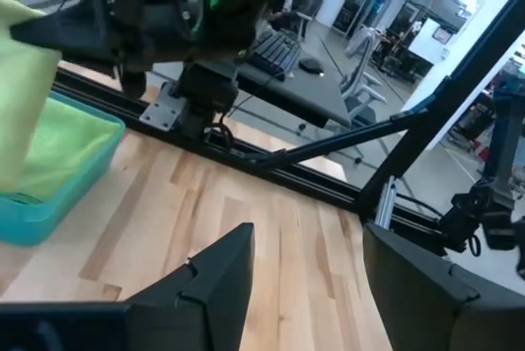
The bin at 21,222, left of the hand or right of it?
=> Left
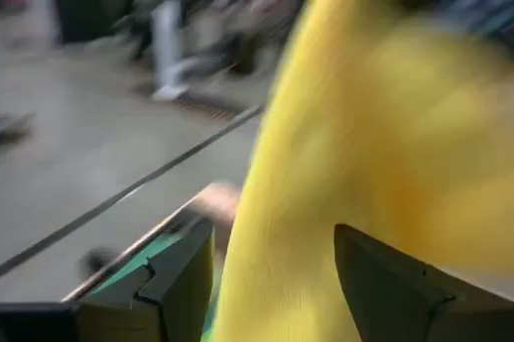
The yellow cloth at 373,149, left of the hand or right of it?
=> Right
